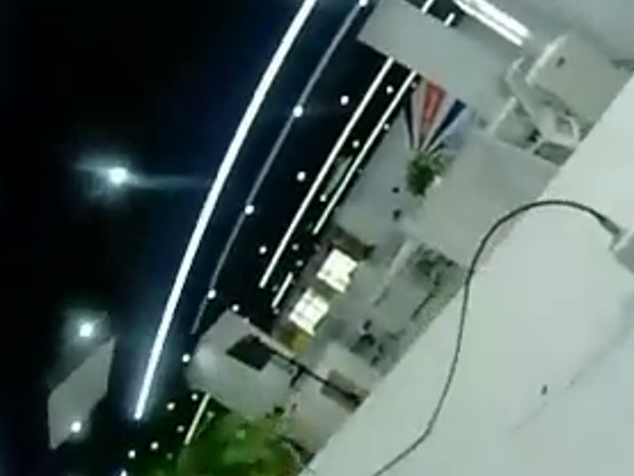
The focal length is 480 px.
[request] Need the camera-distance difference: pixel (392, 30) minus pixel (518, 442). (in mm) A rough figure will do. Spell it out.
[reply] Four thousand five hundred twenty-five millimetres.
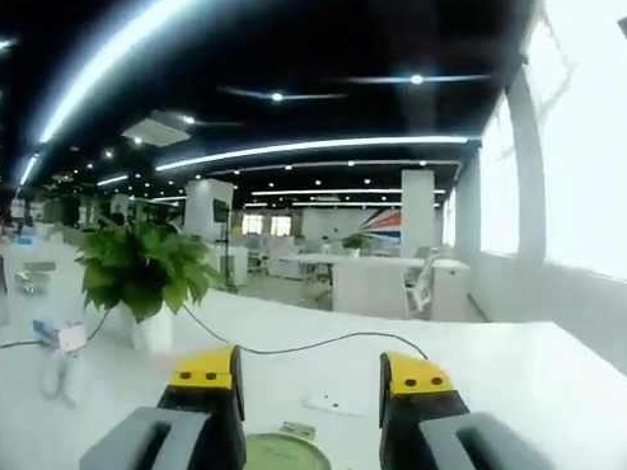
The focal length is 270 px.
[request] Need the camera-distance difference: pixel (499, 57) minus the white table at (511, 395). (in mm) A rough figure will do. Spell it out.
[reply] One thousand four hundred ninety-five millimetres.
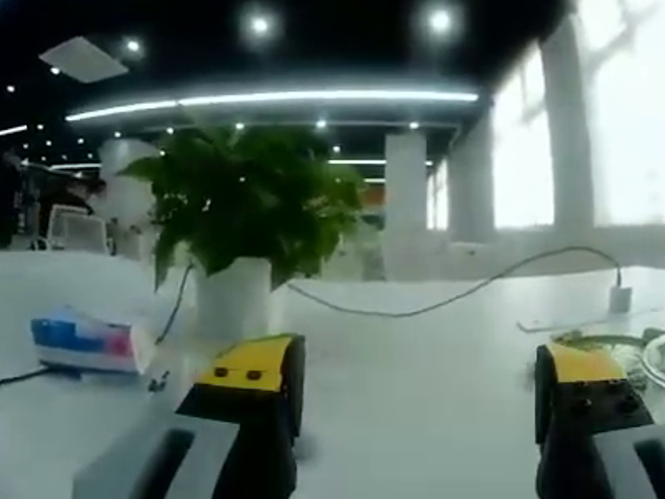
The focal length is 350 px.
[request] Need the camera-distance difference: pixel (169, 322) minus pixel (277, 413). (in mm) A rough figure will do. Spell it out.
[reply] Four hundred fifty-eight millimetres.
